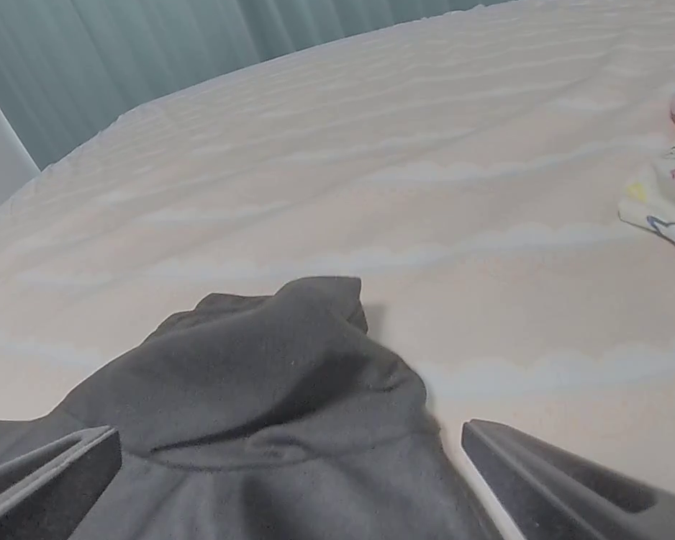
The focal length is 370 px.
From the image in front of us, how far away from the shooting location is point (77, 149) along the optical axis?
35.25 inches

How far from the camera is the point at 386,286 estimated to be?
0.188m

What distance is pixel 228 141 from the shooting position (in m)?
0.444

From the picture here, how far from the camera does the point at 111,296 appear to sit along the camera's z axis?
247 mm

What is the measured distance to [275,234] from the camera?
0.250 meters

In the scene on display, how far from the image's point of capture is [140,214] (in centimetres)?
34.6

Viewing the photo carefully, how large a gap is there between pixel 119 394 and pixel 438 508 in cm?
13.4

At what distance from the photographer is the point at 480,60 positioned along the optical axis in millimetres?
424

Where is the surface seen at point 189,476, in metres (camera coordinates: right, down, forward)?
(-0.056, 0.083, 0.130)

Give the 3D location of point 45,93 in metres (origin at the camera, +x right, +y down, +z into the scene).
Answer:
(-1.544, -0.944, 1.489)

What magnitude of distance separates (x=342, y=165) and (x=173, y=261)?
0.155m

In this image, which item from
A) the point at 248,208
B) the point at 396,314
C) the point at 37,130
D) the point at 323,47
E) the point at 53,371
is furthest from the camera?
the point at 37,130

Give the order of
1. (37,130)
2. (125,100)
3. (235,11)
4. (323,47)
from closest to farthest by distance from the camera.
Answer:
(323,47) < (235,11) < (125,100) < (37,130)

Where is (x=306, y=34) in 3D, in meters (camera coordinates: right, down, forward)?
(-0.090, -0.830, 1.171)

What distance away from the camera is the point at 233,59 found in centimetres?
127.6

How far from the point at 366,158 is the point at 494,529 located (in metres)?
0.262

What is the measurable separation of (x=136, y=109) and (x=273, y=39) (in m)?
0.555

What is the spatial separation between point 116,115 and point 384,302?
1.924m

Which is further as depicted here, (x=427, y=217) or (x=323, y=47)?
(x=323, y=47)

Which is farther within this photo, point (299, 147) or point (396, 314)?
point (299, 147)

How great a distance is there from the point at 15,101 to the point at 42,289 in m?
2.234

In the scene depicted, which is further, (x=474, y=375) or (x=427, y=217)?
(x=427, y=217)

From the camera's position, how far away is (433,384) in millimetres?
143
